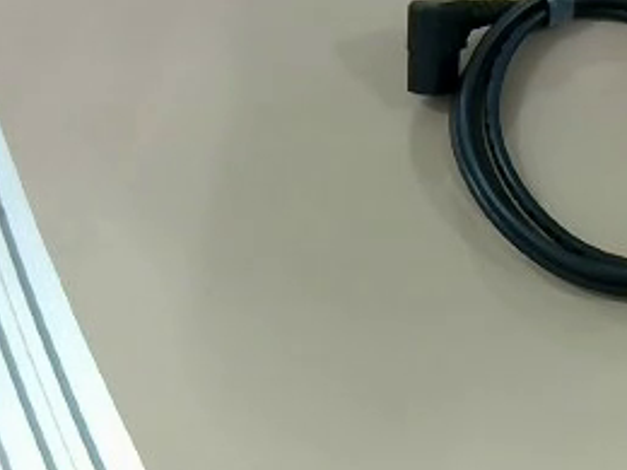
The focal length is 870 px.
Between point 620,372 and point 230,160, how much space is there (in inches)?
7.71

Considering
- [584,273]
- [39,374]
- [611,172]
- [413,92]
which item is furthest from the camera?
[39,374]

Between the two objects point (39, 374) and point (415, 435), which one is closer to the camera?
point (415, 435)

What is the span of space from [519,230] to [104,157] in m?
0.201

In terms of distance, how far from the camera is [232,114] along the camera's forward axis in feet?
1.334

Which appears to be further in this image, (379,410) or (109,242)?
(109,242)

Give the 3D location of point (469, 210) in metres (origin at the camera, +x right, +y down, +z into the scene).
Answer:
(0.065, -0.011, 0.364)

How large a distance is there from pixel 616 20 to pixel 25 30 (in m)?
0.308

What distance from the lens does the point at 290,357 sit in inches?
14.09

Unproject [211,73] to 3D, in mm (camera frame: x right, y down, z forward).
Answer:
(-51, -79, 418)

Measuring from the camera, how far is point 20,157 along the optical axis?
1.402 ft

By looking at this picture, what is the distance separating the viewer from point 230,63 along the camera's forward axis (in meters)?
0.418

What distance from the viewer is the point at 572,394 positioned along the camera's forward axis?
32.7 cm

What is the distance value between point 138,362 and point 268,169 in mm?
102

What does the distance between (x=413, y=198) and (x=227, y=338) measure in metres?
0.099

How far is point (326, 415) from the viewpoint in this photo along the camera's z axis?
34.6cm

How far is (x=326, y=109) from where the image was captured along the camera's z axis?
1.301ft

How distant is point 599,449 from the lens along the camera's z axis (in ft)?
1.039

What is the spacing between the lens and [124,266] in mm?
391

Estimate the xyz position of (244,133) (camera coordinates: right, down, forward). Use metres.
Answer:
(-0.032, -0.047, 0.401)

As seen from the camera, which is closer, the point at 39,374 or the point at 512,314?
the point at 512,314

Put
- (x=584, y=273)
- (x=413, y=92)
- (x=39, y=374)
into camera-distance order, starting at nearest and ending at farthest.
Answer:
(x=584, y=273)
(x=413, y=92)
(x=39, y=374)

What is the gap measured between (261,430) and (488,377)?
9.5 cm
